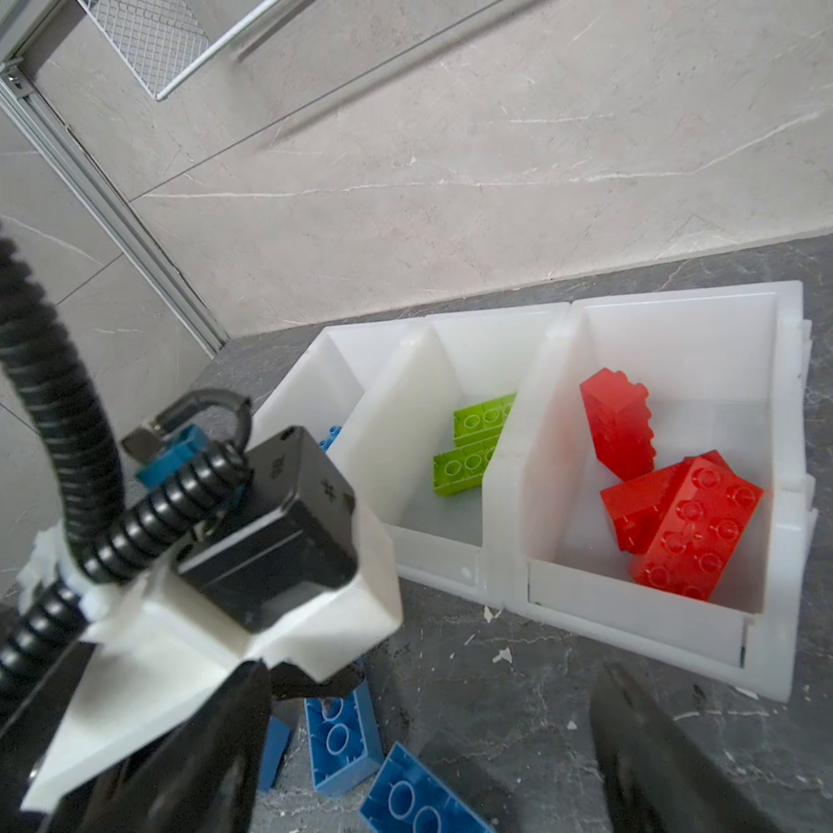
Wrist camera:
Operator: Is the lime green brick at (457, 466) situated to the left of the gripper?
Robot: No.
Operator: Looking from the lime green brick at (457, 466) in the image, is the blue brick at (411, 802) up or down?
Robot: down
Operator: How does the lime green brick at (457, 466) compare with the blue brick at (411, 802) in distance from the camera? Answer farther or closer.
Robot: farther
